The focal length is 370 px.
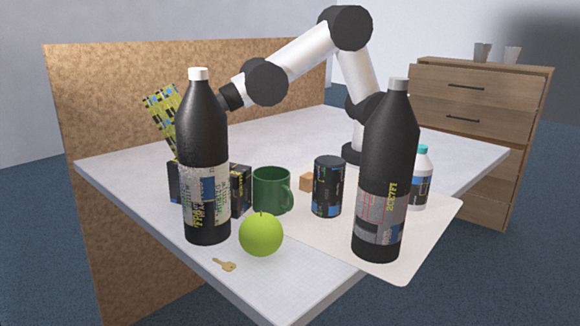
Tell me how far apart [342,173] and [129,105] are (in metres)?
0.705

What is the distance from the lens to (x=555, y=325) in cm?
137.3

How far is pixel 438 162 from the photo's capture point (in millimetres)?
1091

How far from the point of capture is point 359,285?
1540mm

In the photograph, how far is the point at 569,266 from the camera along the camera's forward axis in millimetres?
1704

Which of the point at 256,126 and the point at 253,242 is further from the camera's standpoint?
the point at 256,126

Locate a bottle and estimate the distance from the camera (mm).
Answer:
(385, 176), 572 mm

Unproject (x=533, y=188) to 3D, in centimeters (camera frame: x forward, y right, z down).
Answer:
(249.1, 165.6, 17.4)

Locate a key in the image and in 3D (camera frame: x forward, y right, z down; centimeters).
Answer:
[226, 265], at (61.4, -10.7, 17.2)

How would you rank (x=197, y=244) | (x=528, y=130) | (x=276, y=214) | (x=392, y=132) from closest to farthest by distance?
(x=392, y=132) → (x=197, y=244) → (x=276, y=214) → (x=528, y=130)

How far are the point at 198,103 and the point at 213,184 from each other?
140 millimetres

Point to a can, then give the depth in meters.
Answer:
(328, 185), 0.735 meters

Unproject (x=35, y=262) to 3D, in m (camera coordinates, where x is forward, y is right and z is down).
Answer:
(1.613, -1.121, 0.438)

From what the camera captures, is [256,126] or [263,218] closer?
[263,218]

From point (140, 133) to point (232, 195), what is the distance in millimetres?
551

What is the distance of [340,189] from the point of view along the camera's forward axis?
74.7cm

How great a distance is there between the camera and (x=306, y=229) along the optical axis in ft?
2.383

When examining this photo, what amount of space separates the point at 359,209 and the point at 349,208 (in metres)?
0.191

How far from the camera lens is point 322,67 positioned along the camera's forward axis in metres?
1.676

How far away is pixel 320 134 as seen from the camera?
4.311 feet
